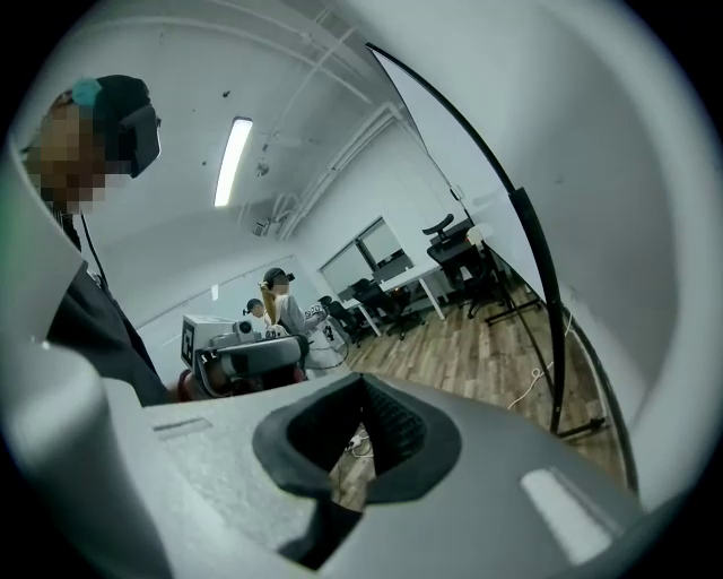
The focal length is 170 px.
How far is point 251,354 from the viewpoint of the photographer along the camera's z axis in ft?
0.499

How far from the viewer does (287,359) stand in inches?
6.31

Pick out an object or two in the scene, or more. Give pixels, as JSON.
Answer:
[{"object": "person", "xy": [279, 303]}, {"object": "whiteboard", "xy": [497, 209]}]

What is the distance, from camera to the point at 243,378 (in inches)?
6.18

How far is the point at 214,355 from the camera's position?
0.508 feet

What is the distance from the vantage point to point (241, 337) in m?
0.213
